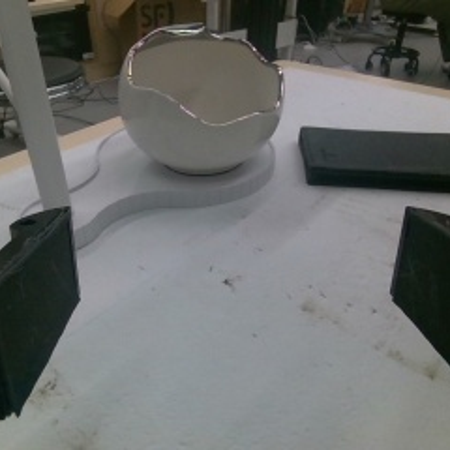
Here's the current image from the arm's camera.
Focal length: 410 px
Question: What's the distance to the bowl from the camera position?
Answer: 39 centimeters

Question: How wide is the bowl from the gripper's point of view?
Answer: 13 centimeters

